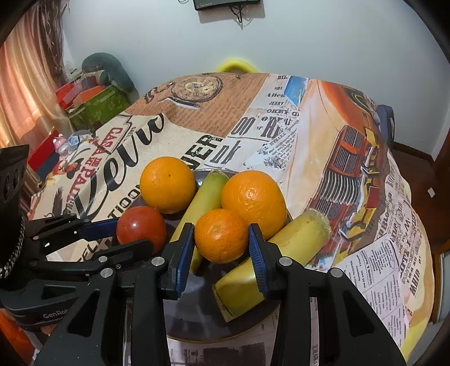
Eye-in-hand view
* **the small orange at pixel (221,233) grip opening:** 3.3 cm
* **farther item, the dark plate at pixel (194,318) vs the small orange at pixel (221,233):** the dark plate
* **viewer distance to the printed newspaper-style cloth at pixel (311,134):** 24.1 cm
